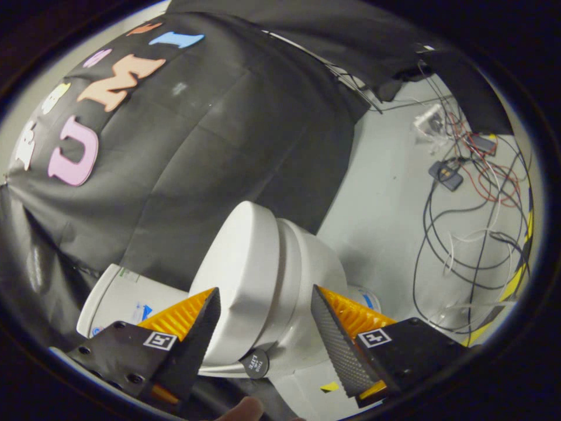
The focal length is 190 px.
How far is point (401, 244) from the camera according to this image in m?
0.444

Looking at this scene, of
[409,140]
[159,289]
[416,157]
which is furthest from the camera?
[409,140]

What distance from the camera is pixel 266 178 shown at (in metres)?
0.708

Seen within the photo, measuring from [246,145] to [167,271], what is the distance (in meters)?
0.657

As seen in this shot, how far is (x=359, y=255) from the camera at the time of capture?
549mm

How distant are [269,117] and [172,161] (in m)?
0.399

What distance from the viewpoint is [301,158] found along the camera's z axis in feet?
2.437

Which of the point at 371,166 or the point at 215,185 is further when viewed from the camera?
the point at 371,166

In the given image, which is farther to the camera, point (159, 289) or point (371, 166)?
point (371, 166)

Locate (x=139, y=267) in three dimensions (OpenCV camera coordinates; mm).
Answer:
(-588, 269, 609)

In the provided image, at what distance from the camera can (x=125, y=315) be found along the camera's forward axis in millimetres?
294

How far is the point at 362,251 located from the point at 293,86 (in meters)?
0.780

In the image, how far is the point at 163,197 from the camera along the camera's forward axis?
0.593 meters

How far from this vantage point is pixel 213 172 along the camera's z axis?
2.078 ft

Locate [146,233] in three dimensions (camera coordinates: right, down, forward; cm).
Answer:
(-50.9, 9.7, 60.1)

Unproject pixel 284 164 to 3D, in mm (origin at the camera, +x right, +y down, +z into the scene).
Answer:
(18, -203, 722)

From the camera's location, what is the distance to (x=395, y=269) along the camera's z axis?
41.1 centimetres

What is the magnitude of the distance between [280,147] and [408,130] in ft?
2.006

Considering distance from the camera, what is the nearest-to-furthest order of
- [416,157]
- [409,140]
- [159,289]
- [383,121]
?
[159,289], [416,157], [409,140], [383,121]

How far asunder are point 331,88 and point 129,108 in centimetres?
91.8

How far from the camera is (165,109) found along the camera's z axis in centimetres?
50.7

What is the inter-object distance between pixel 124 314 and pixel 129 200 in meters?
0.464

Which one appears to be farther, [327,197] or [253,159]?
[327,197]
